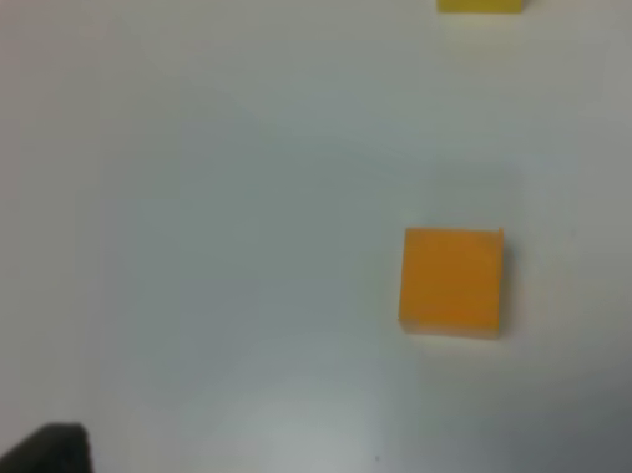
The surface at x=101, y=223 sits 38.2 cm from the camera.
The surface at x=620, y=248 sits 33.5 cm from the camera.
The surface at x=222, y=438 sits 34.0 cm from the camera.
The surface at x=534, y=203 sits 34.8 cm from the camera.
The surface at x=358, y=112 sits 37.7 cm from the camera.
